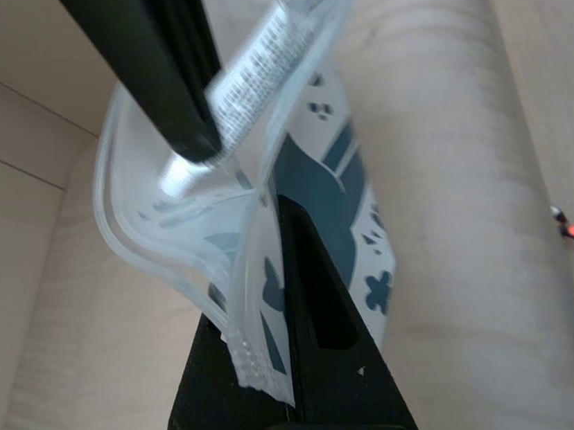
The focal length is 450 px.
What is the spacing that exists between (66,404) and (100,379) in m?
0.038

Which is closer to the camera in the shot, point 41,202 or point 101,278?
point 101,278

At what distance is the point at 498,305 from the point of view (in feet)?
0.517

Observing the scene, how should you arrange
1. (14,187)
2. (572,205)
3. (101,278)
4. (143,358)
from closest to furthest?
1. (143,358)
2. (101,278)
3. (14,187)
4. (572,205)

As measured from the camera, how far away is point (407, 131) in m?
0.196

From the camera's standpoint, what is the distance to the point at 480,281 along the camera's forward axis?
0.162 metres

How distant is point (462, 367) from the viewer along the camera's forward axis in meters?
0.154

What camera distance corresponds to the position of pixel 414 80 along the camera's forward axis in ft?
0.670

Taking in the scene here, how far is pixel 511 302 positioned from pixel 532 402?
0.101ft

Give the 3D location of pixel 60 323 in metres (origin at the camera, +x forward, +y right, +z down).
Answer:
(0.320, -0.170, 0.082)

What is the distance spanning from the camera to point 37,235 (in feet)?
1.280

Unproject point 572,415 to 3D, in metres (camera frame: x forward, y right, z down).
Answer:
(0.141, 0.083, 0.059)

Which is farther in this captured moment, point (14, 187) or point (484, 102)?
point (14, 187)

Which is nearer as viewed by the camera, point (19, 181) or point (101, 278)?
point (101, 278)

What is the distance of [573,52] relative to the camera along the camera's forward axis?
91.9 centimetres

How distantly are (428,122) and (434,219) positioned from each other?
43 millimetres

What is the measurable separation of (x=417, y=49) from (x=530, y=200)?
8.2 cm

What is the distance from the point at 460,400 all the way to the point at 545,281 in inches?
1.91

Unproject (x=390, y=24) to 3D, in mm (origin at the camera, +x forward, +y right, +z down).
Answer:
(223, 48, -91)

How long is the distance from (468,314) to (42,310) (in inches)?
12.71

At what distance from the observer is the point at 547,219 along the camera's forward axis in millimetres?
179

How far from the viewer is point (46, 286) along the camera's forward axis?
1.174 feet

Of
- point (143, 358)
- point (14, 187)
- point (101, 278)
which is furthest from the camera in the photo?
point (14, 187)
